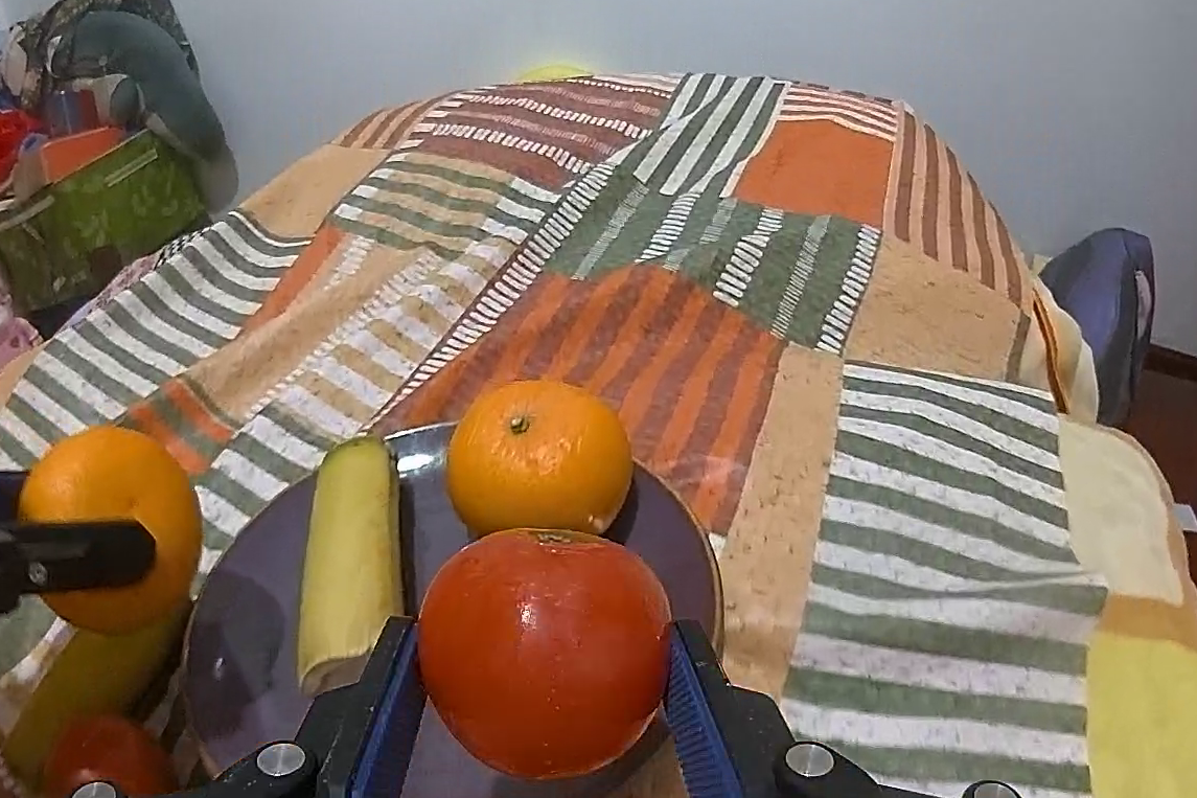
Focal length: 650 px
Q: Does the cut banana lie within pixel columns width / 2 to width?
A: No.
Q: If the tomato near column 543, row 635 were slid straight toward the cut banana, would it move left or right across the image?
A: Left.
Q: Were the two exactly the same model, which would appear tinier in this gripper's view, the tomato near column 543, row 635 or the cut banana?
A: The cut banana.
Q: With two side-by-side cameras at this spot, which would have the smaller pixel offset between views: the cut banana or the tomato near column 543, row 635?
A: The cut banana.
